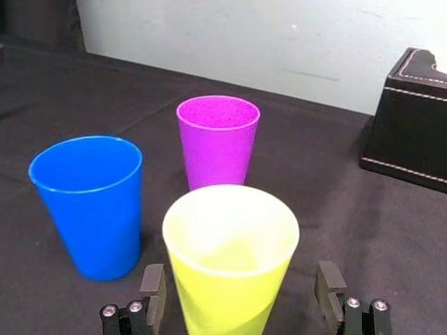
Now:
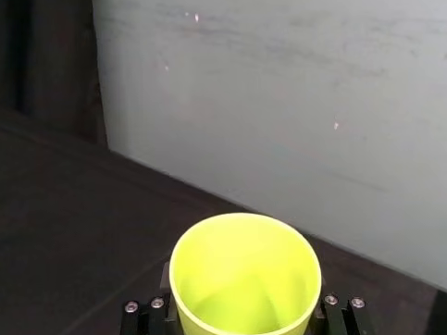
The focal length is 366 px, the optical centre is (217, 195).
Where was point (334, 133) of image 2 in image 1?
[292, 34]
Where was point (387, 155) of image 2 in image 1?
[336, 48]
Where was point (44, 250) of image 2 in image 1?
[64, 109]
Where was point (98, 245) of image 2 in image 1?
[107, 105]
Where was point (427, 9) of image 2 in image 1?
out of view
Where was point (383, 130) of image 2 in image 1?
[332, 25]
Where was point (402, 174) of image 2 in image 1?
[349, 63]
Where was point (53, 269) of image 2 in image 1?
[75, 118]
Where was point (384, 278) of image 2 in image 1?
[330, 112]
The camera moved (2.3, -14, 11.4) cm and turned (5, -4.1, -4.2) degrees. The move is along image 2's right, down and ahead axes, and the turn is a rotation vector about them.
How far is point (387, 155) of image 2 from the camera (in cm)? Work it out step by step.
In image 1: (336, 48)
Lens distortion: small
With the camera's turn undone = (336, 48) rotated by (-5, 4.1, 4.2) degrees = (371, 90)
Disparity in y = 90 − 155 = -65 px
Pixels from centre = 90 − 195 = -105 px
Depth = (focal length × move down − pixels from centre × move ahead) ÷ disparity = (366 × (-14) − (-105) × 11.4) ÷ (-65) = (-5124 − (-1197)) ÷ (-65) = -3927 ÷ (-65) = 60.4 cm
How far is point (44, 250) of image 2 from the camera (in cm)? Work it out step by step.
In image 1: (64, 109)
Lens distortion: small
With the camera's turn undone = (64, 109) rotated by (-5, 4.1, 4.2) degrees = (101, 134)
Disparity in y = 134 − 250 = -116 px
Pixels from centre = 134 − 195 = -61 px
Depth = (focal length × move down − pixels from centre × move ahead) ÷ disparity = (366 × (-14) − (-61) × 11.4) ÷ (-116) = (-5124 − (-695.4)) ÷ (-116) = -4428.6 ÷ (-116) = 38.2 cm
